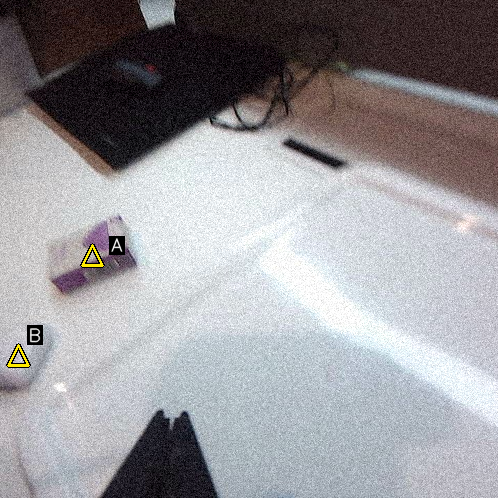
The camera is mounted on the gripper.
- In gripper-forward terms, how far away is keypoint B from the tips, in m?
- 0.207 m
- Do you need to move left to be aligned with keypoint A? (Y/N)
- Y
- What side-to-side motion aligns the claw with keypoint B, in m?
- Left by 0.151 m
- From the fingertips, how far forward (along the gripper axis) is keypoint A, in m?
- 0.294 m
